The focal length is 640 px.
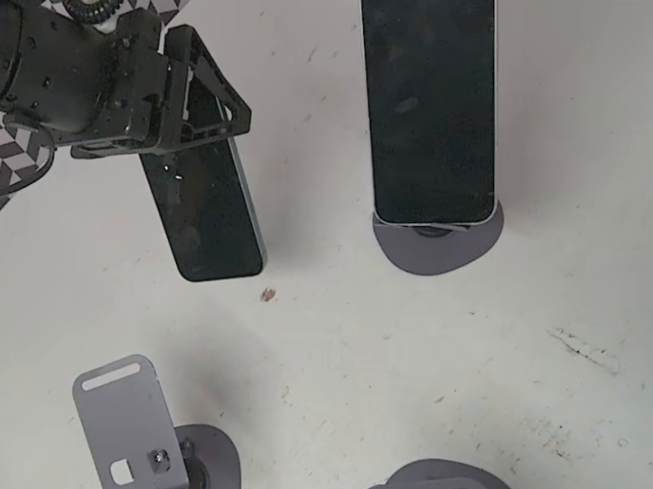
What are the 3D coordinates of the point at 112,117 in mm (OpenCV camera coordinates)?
(-115, -65, 332)

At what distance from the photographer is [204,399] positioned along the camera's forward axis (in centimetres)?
46.1

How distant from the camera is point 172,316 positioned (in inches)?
19.83

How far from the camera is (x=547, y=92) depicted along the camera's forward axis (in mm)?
519

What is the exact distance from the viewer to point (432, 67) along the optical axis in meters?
0.390

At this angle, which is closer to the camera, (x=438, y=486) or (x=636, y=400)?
(x=438, y=486)

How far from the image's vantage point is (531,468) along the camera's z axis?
0.393m

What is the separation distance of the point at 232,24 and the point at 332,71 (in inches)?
5.68

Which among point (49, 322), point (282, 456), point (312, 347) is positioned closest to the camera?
point (282, 456)

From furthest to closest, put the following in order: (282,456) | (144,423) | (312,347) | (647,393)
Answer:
(312,347), (282,456), (647,393), (144,423)

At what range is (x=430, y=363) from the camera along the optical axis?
17.20 inches

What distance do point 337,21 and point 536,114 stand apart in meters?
0.204

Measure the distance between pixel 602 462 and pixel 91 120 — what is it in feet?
1.074

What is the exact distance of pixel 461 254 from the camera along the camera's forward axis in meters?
0.469

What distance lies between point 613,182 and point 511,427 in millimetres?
169

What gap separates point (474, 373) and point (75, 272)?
34.5 cm

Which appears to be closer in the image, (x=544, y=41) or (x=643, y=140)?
(x=643, y=140)

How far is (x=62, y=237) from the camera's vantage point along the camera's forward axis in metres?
0.583

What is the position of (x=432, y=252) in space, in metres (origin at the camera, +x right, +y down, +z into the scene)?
(0.068, 0.006, 0.475)

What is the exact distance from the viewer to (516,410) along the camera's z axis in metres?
0.411

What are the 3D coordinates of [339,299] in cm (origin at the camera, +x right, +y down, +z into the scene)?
(0.6, 3.8, 47.5)

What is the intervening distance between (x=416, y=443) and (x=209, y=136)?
217 millimetres

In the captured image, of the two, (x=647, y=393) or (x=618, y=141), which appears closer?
(x=647, y=393)
